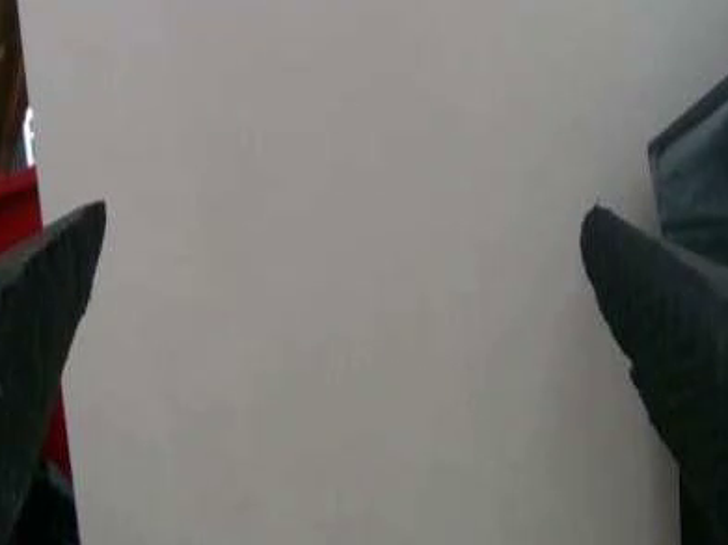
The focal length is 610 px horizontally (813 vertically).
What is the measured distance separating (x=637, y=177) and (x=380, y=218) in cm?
18.1

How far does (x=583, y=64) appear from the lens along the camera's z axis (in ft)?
1.44

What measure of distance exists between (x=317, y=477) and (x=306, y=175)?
175 mm

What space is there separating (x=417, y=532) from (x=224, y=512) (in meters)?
0.15

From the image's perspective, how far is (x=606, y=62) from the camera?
0.44 meters

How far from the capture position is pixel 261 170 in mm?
453

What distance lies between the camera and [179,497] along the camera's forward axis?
1.567 ft

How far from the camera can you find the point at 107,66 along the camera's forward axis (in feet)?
1.48

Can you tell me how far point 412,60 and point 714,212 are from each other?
20.4 cm

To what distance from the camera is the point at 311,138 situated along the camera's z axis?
45.0 centimetres

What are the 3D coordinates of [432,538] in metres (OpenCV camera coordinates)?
(0.050, 0.150, 0.472)

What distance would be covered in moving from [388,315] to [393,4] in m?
0.17

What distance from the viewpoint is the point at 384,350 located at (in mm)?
462

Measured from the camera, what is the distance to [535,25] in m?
0.44

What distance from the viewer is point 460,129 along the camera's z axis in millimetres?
446

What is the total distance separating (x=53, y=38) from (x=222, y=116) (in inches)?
5.88

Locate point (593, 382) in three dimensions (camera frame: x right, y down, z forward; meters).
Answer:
(0.163, 0.058, 0.458)

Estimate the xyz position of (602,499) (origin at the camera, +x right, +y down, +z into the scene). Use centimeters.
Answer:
(17.0, 12.3, 46.4)
